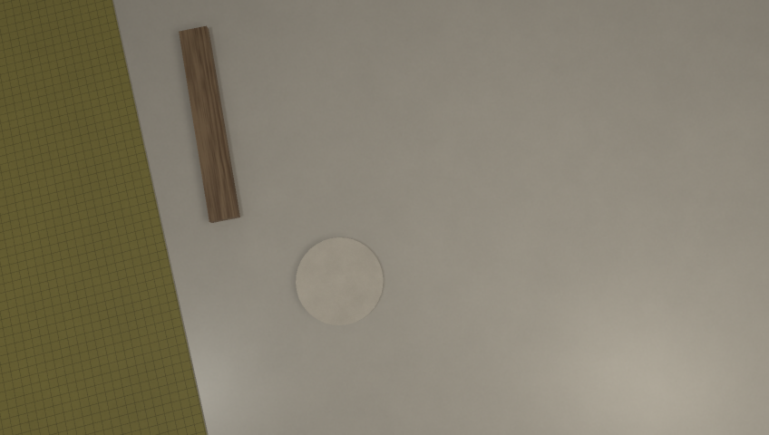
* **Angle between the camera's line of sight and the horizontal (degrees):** 82
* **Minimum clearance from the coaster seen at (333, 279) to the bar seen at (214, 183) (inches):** 3.2
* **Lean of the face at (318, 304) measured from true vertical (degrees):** 90
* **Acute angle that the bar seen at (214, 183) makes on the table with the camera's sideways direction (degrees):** 79
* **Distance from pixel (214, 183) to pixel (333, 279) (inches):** 6.5
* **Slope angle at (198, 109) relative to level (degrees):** 0
